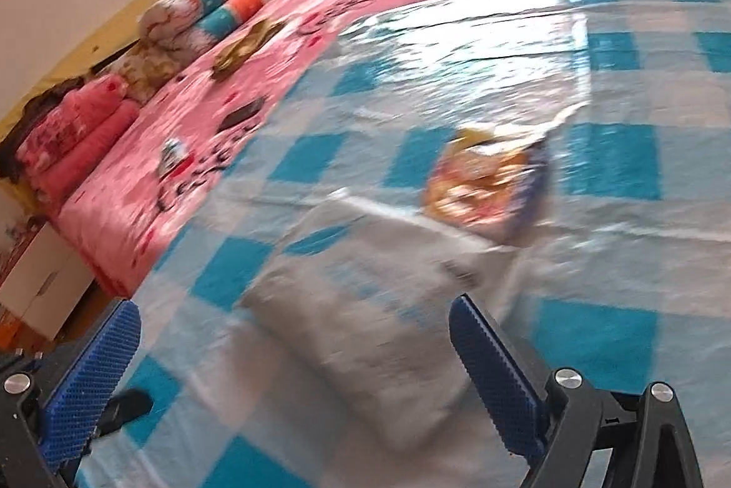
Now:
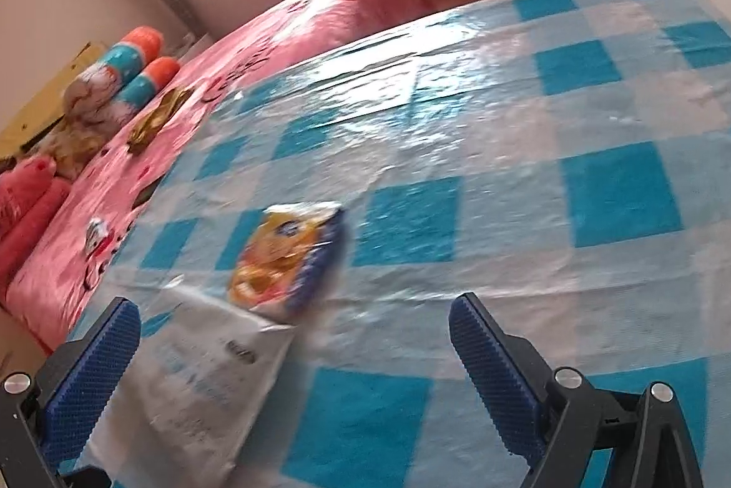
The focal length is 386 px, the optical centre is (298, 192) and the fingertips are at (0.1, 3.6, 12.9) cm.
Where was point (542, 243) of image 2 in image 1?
out of view
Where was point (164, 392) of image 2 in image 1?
[349, 322]
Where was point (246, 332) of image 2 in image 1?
[465, 251]
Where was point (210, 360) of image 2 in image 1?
[417, 283]
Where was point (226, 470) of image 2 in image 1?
[434, 421]
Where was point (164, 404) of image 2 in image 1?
[350, 338]
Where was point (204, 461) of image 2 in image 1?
[402, 410]
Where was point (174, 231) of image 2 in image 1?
[313, 145]
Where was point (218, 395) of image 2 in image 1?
[432, 327]
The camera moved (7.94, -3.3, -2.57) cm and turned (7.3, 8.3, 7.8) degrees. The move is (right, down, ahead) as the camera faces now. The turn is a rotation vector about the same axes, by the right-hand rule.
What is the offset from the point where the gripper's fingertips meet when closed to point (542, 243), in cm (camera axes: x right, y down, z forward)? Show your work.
Match in image 1: out of view, so can't triangulate
Estimated depth ≈ 14.3 cm
Right of the camera ≈ 10.7 cm
Down from the camera ≈ 2.2 cm
From the fingertips = (right, down, depth) - fingertips = (10.7, 2.2, 14.3) - (0.1, 3.6, 12.9) = (10.6, -1.4, 1.4) cm
Would closing now pinch that exact spot? no
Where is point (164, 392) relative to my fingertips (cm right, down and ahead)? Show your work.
Match in image 1: (349, 322)
Lens distortion: too large to triangulate
Estimated depth ≈ 17.8 cm
Right of the camera ≈ -7.2 cm
Down from the camera ≈ 10.7 cm
From the fingertips = (right, down, depth) - fingertips = (-7.2, 10.7, 17.8) - (0.1, 3.6, 12.9) = (-7.3, 7.1, 4.9) cm
Would closing now pinch that exact spot? no
